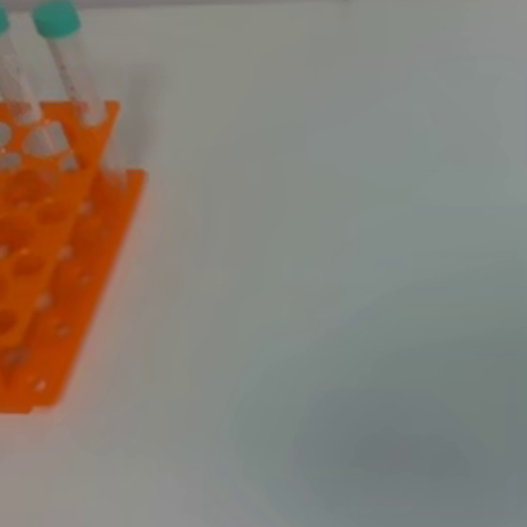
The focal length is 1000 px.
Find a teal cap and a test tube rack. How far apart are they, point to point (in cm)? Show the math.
Teal cap: at (56, 17), depth ~ 46.7 cm
Test tube rack: at (5, 235), depth ~ 47.4 cm
Gap across the image ~ 10.4 cm
Depth gap = 47.4 - 46.7 = 0.7 cm
Total distance = sqrt(gap across the image**2 + depth gap**2) = sqrt(10.4**2 + 0.7**2) = 10.4 cm
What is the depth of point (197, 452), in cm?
44.1
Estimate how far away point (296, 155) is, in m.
0.572
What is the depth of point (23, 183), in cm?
50.2
